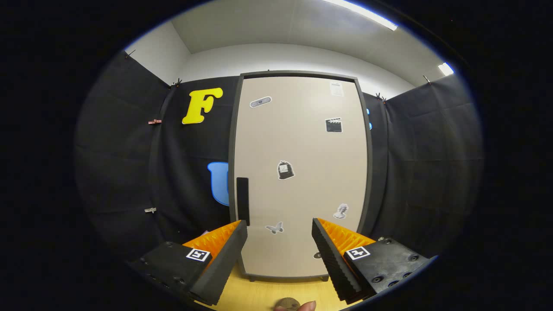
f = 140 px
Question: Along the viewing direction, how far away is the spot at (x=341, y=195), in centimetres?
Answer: 33.3 cm.

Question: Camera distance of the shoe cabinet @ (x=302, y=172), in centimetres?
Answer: 34.3 cm.

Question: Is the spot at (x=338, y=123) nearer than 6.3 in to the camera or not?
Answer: No.

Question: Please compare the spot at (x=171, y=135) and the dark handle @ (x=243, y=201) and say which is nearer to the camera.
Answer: The dark handle @ (x=243, y=201).

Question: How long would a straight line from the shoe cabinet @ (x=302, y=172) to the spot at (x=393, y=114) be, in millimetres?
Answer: 1029 mm.

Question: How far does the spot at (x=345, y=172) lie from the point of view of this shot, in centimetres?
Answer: 33.5 cm.

